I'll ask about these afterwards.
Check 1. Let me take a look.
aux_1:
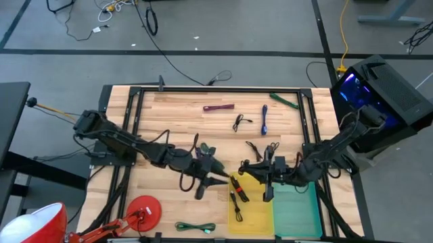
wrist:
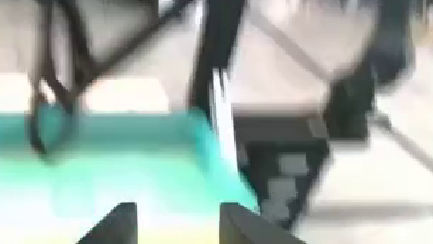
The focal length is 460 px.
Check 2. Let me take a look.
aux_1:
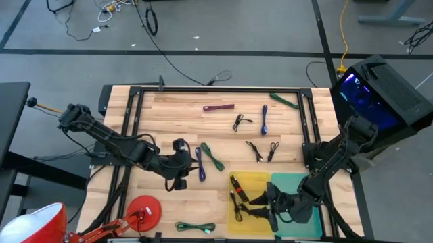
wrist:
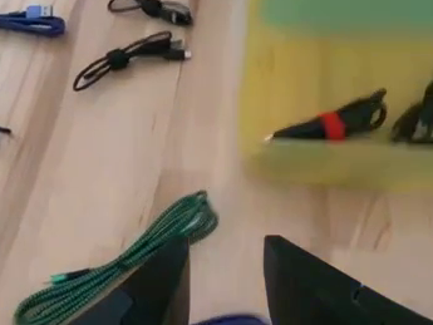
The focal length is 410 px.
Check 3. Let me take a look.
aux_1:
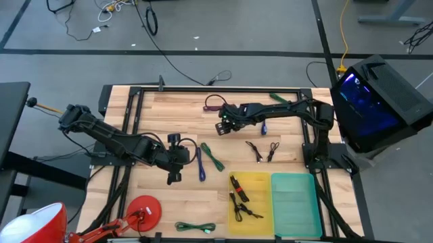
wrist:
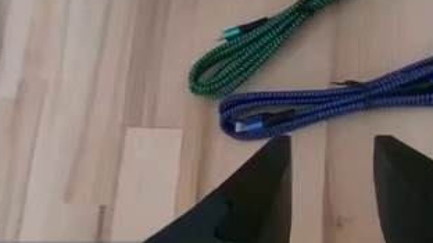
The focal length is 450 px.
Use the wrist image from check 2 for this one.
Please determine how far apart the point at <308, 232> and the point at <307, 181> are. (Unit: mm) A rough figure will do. 42
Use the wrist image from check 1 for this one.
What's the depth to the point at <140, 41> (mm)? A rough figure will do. 505
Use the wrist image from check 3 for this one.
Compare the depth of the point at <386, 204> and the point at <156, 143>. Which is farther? point at <156, 143>
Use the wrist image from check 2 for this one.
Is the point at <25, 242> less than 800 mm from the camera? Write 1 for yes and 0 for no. 1
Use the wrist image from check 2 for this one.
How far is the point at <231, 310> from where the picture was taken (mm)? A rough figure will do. 286
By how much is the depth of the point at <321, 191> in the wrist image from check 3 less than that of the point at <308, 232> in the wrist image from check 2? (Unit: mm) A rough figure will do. 59
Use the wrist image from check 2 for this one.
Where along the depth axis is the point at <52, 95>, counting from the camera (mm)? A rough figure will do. 403
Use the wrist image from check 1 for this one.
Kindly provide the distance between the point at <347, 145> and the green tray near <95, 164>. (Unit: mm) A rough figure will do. 395
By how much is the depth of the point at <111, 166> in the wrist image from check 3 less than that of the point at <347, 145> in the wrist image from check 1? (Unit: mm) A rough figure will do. 418
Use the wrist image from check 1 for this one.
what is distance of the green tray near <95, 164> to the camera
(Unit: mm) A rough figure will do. 535
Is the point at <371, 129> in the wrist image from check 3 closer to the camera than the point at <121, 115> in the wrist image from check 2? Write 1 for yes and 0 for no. 1
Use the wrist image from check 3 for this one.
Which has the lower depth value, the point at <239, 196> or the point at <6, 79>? point at <239, 196>
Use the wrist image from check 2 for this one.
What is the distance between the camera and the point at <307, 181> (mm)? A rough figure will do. 331
